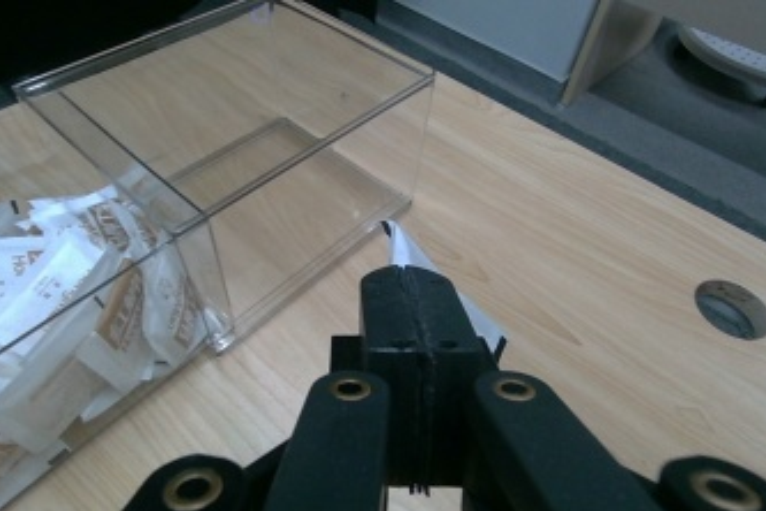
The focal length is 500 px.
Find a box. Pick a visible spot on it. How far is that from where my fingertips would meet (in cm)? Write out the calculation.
Where the fingertips would meet: at (397, 305), depth ≈ 11.2 cm
Box: at (198, 162), depth ≈ 40.9 cm
Forward = object depth - fingertip depth = 40.9 - 11.2 = 29.7 cm
Right of the fingertips ≈ -13.9 cm
Down from the fingertips ≈ -9.9 cm
Total distance = √(forward² + right² + down²) = √(29.7² + (-13.9)² + (-9.9)²) = 34.3 cm
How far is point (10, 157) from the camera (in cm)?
40.6
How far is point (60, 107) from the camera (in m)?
0.27
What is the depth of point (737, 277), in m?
0.36
